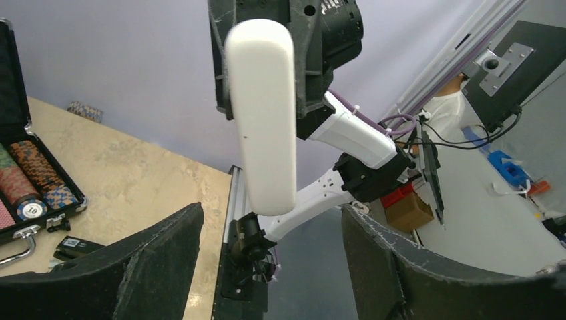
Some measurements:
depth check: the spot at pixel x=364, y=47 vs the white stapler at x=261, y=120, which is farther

The spot at pixel x=364, y=47

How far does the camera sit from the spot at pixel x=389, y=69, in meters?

Roughly 0.732 meters

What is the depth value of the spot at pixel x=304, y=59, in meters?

Roughly 0.181 meters

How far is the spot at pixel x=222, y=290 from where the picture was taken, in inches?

Roughly 24.1 inches

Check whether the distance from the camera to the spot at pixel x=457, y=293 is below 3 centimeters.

No

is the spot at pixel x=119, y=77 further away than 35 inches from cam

No

